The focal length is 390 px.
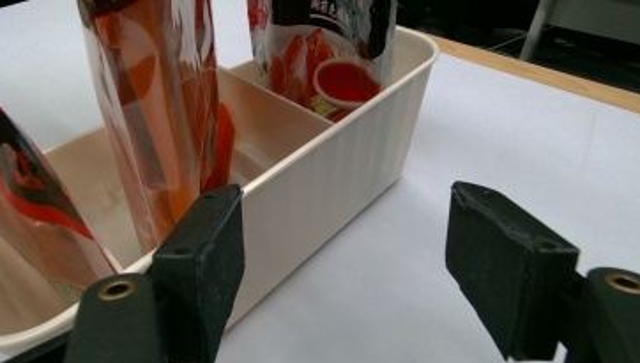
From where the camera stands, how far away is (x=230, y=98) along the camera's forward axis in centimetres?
27.1

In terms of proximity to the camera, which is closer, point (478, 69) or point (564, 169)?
point (564, 169)

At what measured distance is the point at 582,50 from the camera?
6.020ft

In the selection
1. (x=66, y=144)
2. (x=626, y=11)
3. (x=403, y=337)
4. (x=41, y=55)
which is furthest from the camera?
(x=626, y=11)

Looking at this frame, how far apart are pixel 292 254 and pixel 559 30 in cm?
213.3

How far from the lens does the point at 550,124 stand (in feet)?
1.022

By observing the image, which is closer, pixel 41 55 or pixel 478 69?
pixel 478 69

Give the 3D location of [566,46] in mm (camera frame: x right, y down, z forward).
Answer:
(1191, -649, 1866)

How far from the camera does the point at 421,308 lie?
0.199 metres

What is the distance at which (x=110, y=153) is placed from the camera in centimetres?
23.7

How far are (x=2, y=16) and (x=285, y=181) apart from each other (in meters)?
0.567

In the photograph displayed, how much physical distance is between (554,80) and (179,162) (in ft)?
1.341

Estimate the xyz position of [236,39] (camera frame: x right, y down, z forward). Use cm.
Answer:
(-9.5, -16.0, 43.5)

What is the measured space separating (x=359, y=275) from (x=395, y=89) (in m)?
0.101

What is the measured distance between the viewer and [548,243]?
0.071 m

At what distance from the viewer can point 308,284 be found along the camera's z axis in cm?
20.9

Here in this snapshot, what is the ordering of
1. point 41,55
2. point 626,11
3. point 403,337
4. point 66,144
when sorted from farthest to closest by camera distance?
point 626,11 → point 41,55 → point 66,144 → point 403,337

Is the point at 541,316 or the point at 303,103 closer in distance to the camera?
the point at 541,316

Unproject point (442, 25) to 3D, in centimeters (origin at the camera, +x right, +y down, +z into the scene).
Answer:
(59.4, -75.3, 186.6)

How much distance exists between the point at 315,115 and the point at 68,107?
259 millimetres

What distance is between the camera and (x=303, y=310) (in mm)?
198

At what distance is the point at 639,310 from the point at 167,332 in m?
0.076

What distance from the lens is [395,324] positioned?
0.633 feet
